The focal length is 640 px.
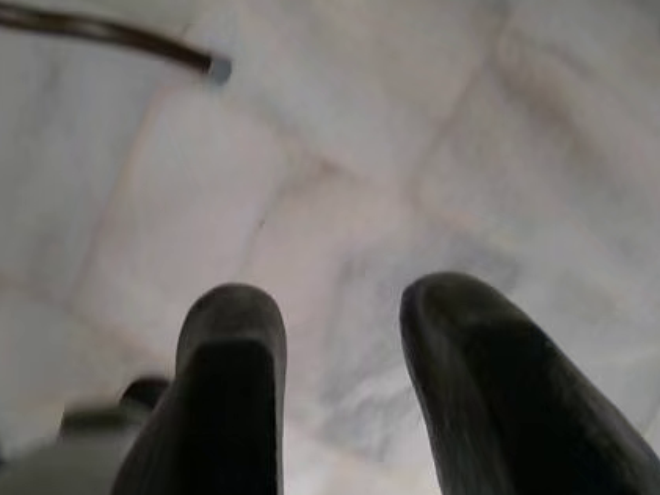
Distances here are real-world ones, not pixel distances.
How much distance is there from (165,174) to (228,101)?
0.325 feet

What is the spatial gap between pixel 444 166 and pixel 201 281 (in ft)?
0.90

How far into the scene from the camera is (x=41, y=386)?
594 mm

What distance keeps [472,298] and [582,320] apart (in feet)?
2.03

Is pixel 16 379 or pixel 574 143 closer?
pixel 16 379

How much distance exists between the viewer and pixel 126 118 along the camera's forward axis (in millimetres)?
629

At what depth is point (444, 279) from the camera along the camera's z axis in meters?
0.10

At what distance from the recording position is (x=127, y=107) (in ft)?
2.07

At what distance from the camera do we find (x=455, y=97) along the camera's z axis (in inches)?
26.22

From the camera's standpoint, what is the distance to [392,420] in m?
0.63

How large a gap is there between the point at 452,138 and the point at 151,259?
330mm

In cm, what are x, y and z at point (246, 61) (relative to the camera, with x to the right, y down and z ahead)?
(-8.7, -19.0, 64.6)

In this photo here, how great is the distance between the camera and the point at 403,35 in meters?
0.67

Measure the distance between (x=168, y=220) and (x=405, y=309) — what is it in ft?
1.81

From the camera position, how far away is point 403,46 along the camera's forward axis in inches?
26.18

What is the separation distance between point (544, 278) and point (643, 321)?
0.361 feet

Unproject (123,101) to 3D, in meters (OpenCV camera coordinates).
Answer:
(-0.213, -0.150, 0.630)

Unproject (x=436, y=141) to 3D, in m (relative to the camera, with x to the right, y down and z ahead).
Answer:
(0.106, -0.107, 0.659)

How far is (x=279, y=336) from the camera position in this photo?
8.7 centimetres
